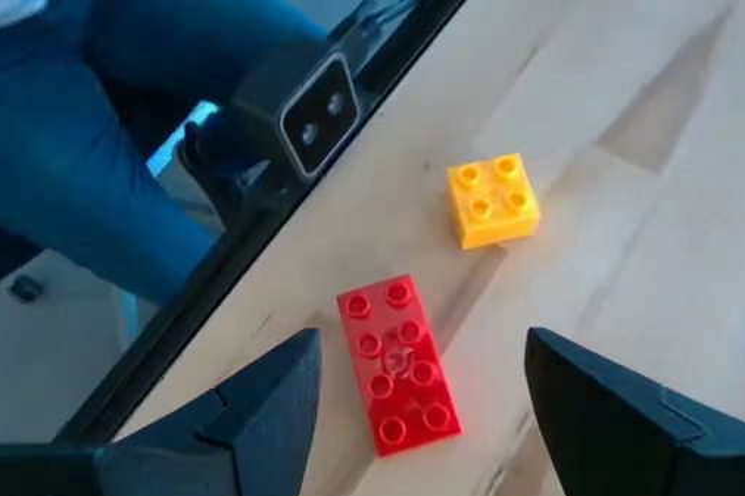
1. With the gripper held still, toward which side of the image should the yellow block at pixel x=492, y=202 be moved to come in line with it?
A) left B) right
A)
2. Is the red block at pixel x=399, y=365 past the 10 centimeters mark from the gripper's fingertips when measured in a straight line?
A) Yes B) No
B)
3. What vertical direction in the picture is the yellow block at pixel x=492, y=202 from the red block at pixel x=399, y=365, up or down?
A) up B) down
A)
